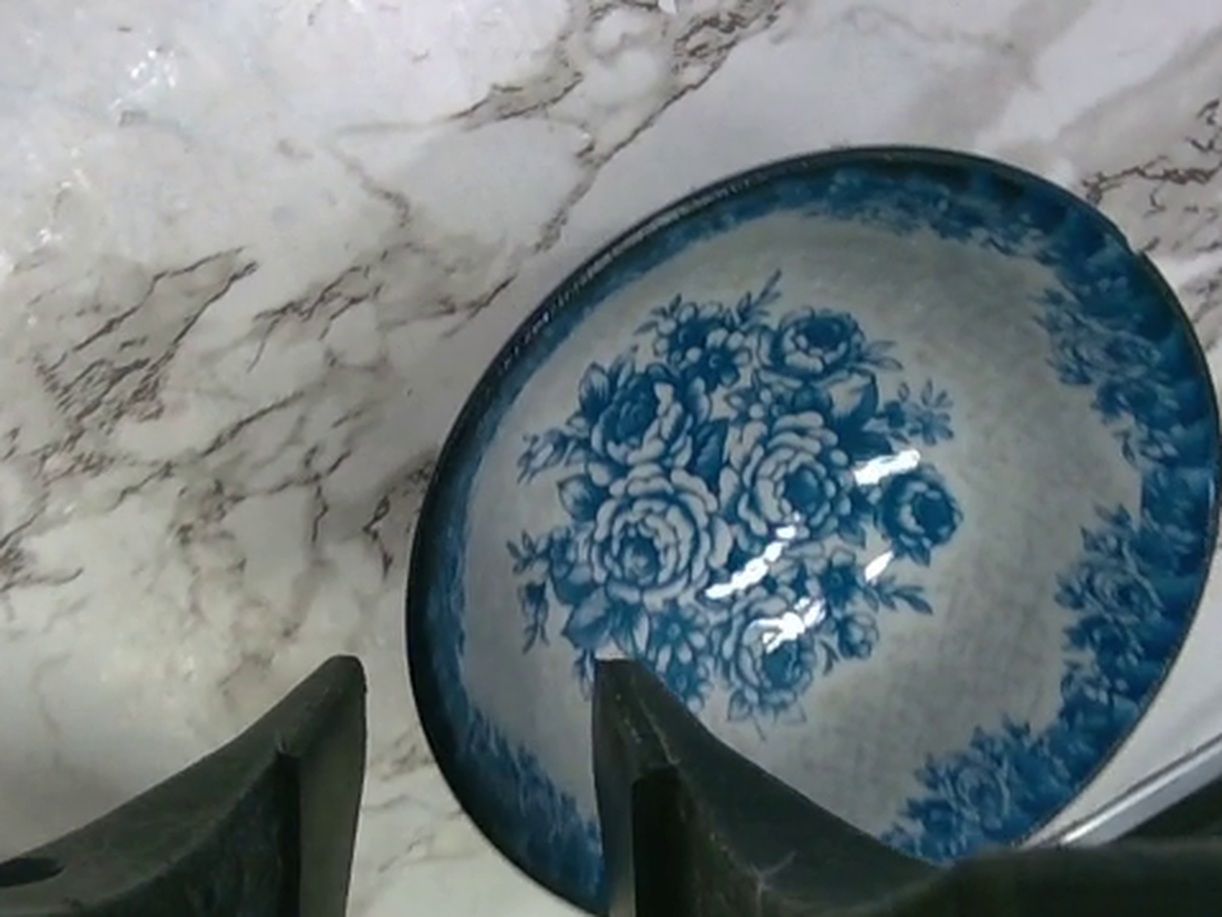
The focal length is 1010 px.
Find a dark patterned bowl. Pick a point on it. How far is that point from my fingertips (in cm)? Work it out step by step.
Where the fingertips would meet: at (481, 677), depth: about 14.9 cm
Dark patterned bowl: at (849, 452), depth: about 18.0 cm
Ahead = object depth - fingertip depth = 18.0 - 14.9 = 3.1 cm
Right of the fingertips: about 6.4 cm
Down from the fingertips: about -3.6 cm
Distance = sqrt(ahead^2 + right^2 + down^2) = sqrt(3.1^2 + 6.4^2 + (-3.6)^2) = 8.0 cm
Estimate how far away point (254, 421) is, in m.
0.172
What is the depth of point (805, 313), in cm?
16.4
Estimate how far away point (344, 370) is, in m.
0.172
